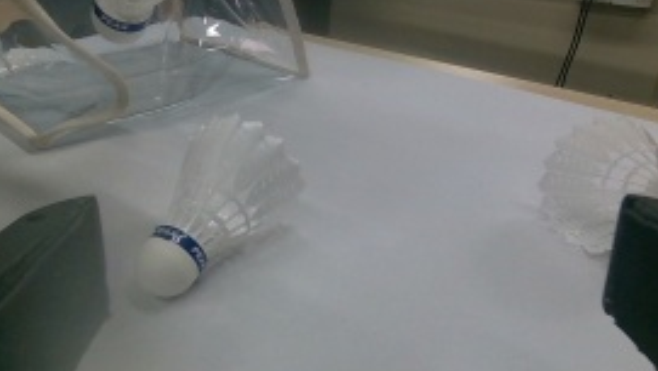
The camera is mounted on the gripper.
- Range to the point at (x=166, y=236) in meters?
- Roughly 0.21 m.
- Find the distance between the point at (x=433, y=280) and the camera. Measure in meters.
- Its depth is about 0.23 m.
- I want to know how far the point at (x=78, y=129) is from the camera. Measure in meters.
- Depth: 0.35 m.
